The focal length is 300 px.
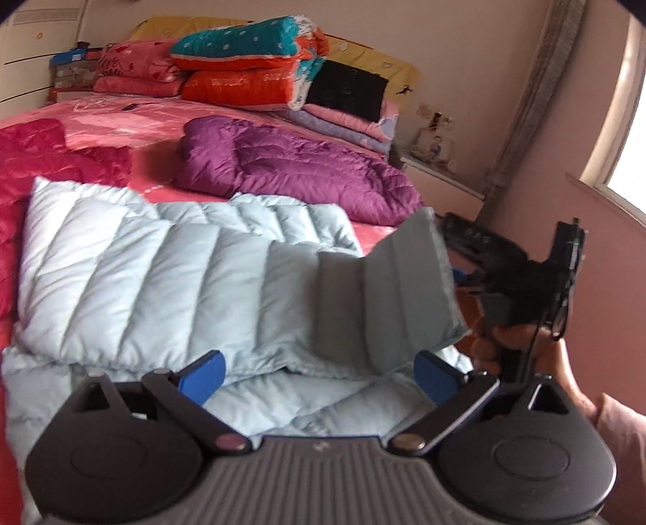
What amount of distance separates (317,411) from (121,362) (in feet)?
0.469

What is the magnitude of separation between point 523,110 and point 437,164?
0.656m

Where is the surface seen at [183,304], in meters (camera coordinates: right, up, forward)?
(-0.103, -0.015, 0.210)

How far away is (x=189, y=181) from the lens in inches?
16.52

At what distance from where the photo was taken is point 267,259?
10.62 inches

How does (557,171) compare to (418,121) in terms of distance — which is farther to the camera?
(418,121)

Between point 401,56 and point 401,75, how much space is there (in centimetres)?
15.1

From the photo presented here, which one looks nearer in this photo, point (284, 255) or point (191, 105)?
point (284, 255)

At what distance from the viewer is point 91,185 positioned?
248 millimetres

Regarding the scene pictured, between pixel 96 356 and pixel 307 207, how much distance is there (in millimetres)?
322

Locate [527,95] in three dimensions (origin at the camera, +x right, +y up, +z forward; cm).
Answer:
(117.0, 106.0, 114.3)

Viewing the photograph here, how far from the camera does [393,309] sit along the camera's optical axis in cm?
23.3

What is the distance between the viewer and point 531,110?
1.130 metres

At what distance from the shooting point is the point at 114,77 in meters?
1.035

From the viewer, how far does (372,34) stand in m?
1.284

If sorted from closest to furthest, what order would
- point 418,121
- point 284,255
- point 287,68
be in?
1. point 284,255
2. point 287,68
3. point 418,121

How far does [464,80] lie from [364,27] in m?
0.680

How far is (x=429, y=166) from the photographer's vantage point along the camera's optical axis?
144.4 centimetres

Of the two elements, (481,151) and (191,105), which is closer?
(191,105)

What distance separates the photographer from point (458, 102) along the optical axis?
145.2cm

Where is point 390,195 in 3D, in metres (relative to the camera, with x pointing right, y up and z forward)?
(0.141, 0.178, 0.579)

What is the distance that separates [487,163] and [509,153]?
0.314m

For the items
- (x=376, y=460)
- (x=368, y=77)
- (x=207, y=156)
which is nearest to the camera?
(x=376, y=460)
